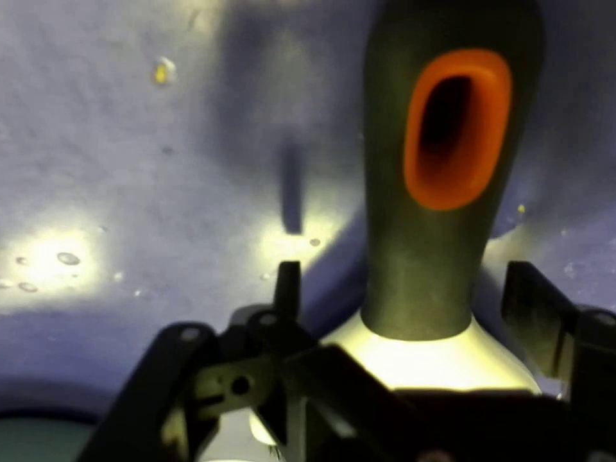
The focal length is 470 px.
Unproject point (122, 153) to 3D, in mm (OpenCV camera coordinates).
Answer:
(-54, -23, 137)

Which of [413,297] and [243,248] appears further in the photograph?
[243,248]

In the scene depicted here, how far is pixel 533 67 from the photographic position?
0.093 meters

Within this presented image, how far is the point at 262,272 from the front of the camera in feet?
0.583

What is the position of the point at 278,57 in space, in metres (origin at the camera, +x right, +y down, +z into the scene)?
(-0.007, -0.042, 0.114)

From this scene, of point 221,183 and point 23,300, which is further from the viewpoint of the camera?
point 23,300

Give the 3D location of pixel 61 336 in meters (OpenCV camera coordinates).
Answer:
(-0.112, 0.048, 0.217)

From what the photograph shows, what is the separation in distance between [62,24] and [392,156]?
81 mm

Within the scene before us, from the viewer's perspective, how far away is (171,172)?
14.2 centimetres

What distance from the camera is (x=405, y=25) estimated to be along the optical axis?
0.300 feet

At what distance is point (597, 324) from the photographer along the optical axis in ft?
0.382

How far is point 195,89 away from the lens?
0.397 feet

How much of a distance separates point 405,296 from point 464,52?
0.223 feet

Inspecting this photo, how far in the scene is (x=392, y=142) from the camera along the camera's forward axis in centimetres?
10.1

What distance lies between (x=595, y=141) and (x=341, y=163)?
7.1cm

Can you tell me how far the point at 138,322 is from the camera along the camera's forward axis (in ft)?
0.679

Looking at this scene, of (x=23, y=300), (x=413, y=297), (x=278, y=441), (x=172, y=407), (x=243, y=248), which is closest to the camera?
(x=172, y=407)

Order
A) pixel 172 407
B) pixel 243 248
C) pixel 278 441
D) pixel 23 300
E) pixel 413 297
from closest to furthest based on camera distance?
1. pixel 172 407
2. pixel 278 441
3. pixel 413 297
4. pixel 243 248
5. pixel 23 300

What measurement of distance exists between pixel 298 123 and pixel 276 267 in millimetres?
64

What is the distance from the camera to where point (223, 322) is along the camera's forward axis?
0.206 metres

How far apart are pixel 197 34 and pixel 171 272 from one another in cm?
9.6

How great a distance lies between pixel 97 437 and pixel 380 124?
81mm

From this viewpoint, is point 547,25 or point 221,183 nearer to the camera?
point 547,25
